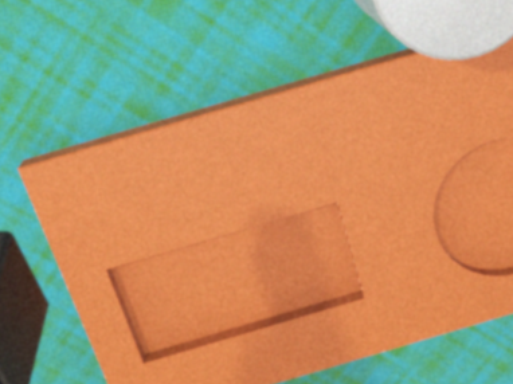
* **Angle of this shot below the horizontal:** 69 deg
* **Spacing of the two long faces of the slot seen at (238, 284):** 36 mm
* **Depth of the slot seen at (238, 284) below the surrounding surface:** 6 mm
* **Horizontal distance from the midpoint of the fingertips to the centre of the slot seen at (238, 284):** 59 mm
